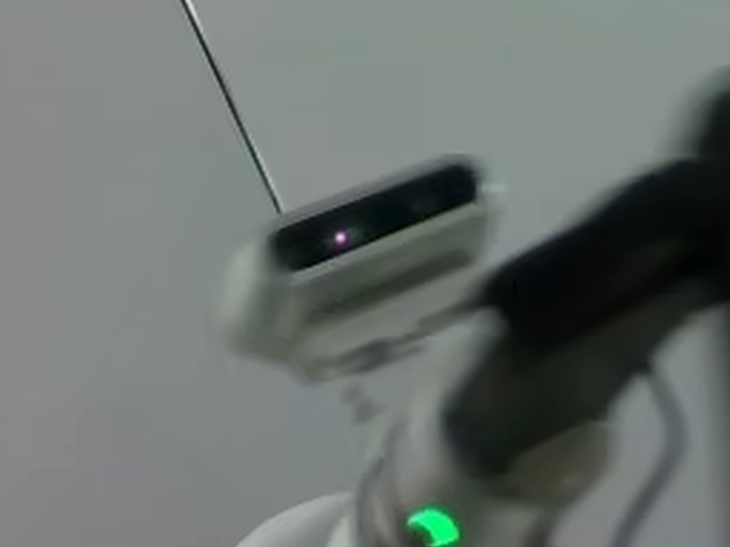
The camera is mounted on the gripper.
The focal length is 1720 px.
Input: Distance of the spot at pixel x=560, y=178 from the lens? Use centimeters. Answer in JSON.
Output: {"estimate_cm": 85.2}
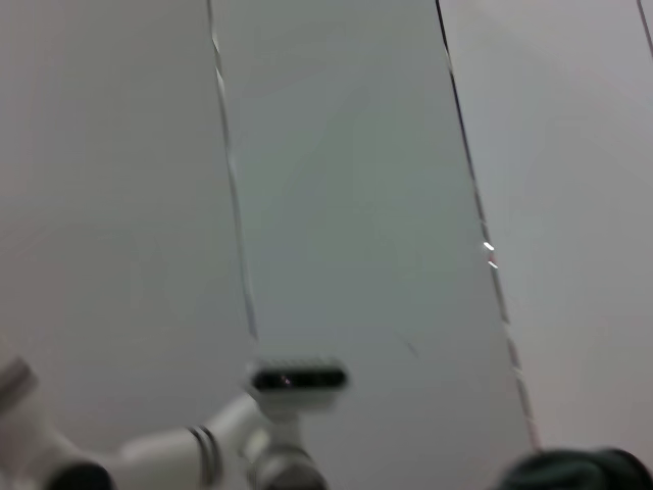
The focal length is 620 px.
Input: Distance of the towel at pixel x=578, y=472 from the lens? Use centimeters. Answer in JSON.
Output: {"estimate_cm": 60.4}
